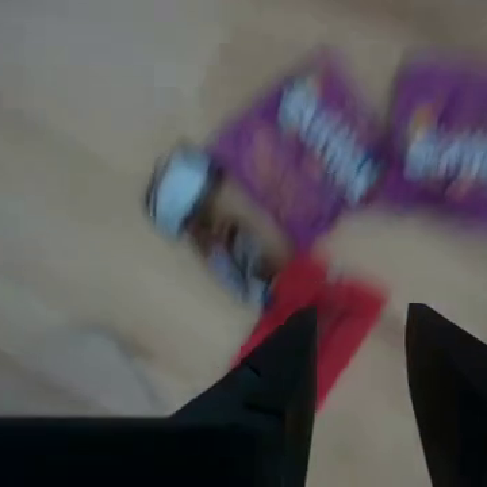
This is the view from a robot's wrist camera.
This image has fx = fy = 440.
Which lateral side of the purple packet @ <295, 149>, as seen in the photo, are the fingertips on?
right
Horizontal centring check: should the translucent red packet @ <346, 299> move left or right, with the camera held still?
left
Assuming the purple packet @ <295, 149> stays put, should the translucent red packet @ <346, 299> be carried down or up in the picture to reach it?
up
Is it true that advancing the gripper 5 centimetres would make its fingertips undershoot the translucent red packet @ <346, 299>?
Yep
